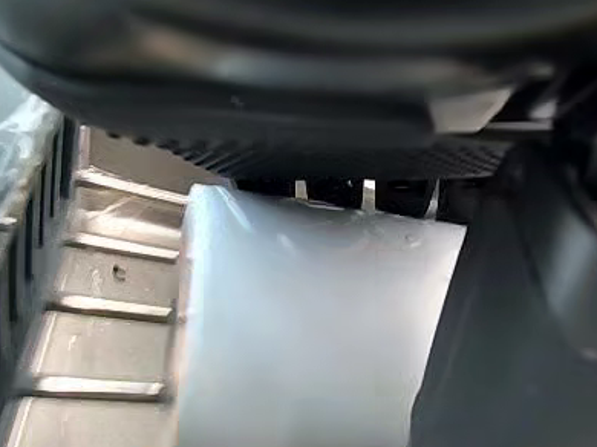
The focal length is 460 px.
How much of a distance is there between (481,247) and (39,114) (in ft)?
0.372

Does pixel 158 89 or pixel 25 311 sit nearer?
pixel 158 89

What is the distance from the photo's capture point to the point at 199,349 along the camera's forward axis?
0.078m

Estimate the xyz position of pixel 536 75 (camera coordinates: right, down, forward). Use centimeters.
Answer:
(2.5, -1.5, 4.8)

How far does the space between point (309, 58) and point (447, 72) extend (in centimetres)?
1.5

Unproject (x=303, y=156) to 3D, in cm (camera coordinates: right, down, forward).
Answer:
(0.1, -1.1, 7.7)

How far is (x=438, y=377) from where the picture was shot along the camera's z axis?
5.6 cm

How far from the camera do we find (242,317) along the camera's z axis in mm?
82

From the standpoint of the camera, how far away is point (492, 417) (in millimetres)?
47

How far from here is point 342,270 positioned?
90 mm

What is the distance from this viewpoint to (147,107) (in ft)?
0.198

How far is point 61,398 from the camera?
0.366 ft

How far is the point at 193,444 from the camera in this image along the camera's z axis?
0.075m

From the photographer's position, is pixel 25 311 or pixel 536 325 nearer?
pixel 536 325

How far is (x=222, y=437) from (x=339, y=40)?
0.207ft

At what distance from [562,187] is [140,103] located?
0.049 meters

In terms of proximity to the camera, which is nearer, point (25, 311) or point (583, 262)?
point (583, 262)

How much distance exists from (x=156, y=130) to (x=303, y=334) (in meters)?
0.042

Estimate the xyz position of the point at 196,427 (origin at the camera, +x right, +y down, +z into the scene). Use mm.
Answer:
(-17, 35, 75)

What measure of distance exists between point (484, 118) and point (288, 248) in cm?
4.7

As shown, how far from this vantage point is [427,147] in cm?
6.2
